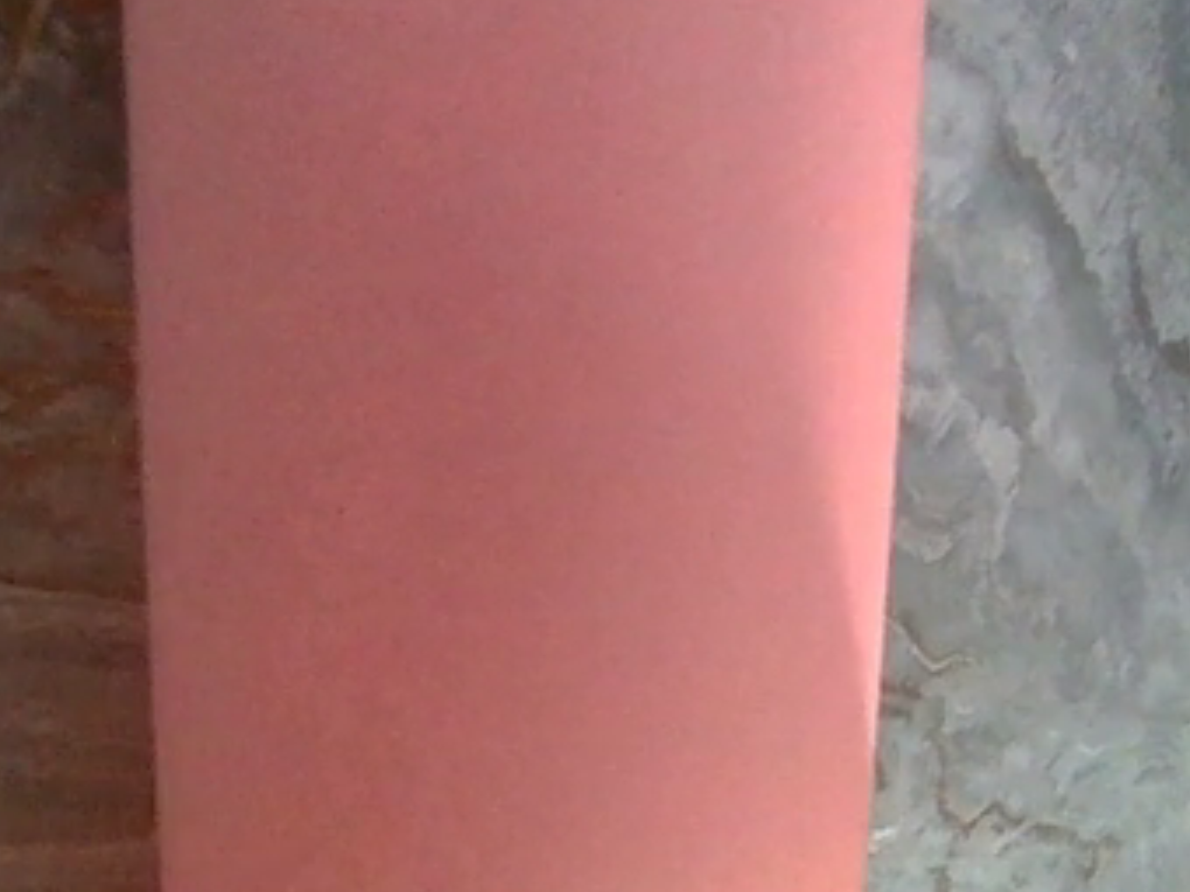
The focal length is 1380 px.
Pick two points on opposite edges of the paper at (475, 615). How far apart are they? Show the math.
Physical size ≈ 3.5 cm
Endpoints: (152, 615), (883, 615)
Apparent size = 883 - 152 = 731 px
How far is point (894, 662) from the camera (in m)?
0.162
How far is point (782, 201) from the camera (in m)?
0.058
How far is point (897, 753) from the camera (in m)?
0.167
